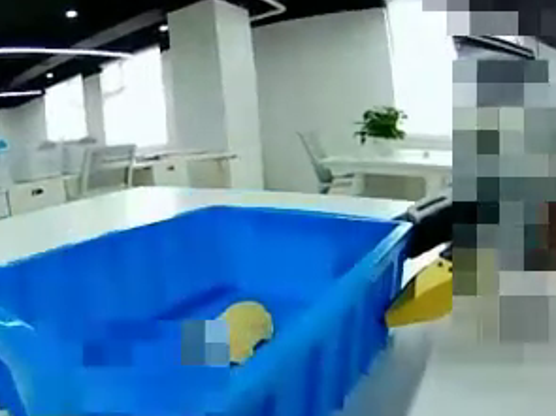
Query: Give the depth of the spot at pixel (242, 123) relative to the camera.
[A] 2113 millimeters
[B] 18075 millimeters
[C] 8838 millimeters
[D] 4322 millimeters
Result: [D]
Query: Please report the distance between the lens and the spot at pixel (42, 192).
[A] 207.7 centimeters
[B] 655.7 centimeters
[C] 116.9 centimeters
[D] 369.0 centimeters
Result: [A]
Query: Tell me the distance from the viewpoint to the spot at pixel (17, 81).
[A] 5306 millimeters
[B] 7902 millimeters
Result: [A]
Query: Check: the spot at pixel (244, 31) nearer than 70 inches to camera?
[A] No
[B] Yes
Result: [A]
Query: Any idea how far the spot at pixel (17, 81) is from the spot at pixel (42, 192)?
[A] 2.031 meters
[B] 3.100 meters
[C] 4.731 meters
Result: [C]
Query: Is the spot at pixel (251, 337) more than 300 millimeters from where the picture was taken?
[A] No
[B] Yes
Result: [A]
